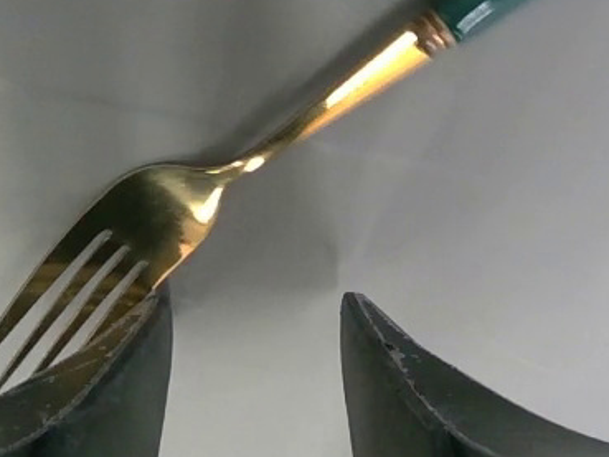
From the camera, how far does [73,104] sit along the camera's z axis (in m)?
0.116

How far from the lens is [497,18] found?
125 millimetres

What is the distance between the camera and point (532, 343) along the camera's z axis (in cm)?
19.5

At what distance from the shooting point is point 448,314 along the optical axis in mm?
177

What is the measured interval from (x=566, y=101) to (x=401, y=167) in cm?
3.9

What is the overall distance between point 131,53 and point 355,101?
0.145 ft

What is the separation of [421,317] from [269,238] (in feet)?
0.176

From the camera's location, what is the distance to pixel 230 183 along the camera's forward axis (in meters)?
0.134

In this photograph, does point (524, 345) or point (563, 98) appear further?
point (524, 345)

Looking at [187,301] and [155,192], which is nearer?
[155,192]

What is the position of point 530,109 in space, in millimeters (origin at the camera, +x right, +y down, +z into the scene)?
(49, -26, 143)

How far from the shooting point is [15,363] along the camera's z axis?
5.87 inches

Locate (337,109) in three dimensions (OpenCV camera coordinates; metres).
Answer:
(0.006, -0.024, 0.129)

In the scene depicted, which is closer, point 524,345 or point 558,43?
point 558,43

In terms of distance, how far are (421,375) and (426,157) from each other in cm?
6.1

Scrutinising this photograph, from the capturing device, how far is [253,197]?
13.8 cm

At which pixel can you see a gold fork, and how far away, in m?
[98,253], 0.136 m

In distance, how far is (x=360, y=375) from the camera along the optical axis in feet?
0.397
